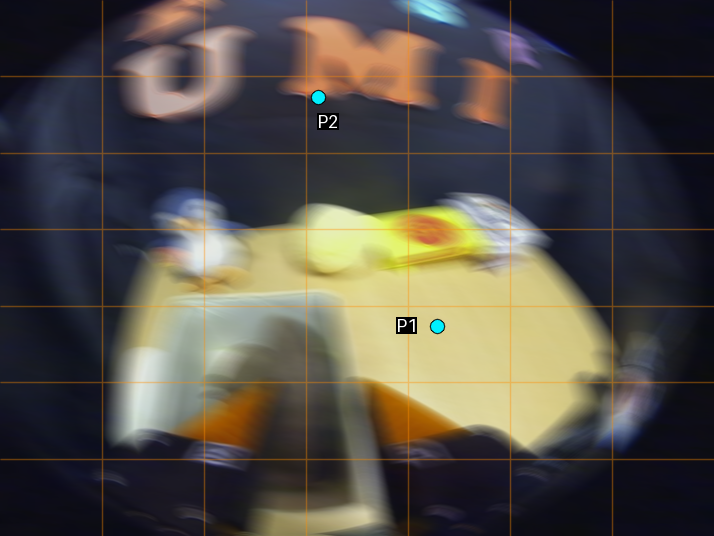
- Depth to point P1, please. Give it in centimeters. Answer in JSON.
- {"estimate_cm": 46.2}
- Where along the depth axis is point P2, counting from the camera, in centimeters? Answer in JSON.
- {"estimate_cm": 47.6}
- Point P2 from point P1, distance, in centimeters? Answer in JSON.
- {"estimate_cm": 64.0}
